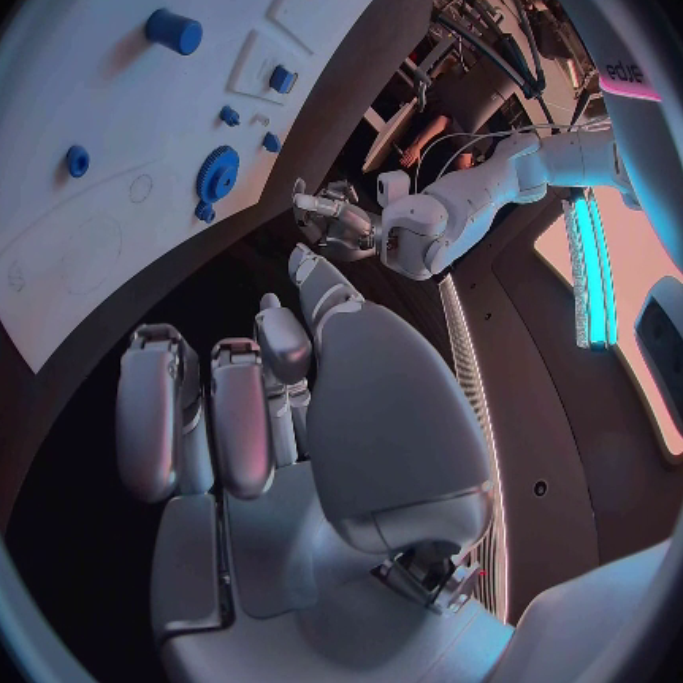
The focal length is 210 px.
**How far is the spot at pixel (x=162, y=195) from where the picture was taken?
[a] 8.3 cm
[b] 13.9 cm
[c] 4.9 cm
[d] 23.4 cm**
b

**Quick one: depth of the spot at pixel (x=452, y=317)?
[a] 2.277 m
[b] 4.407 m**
a

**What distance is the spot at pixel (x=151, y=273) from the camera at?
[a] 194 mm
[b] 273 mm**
a

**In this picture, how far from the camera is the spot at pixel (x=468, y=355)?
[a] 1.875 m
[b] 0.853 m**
a

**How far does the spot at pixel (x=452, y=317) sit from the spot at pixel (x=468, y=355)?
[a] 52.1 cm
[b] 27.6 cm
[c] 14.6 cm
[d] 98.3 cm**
a

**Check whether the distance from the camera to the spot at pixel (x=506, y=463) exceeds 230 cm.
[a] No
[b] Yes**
a

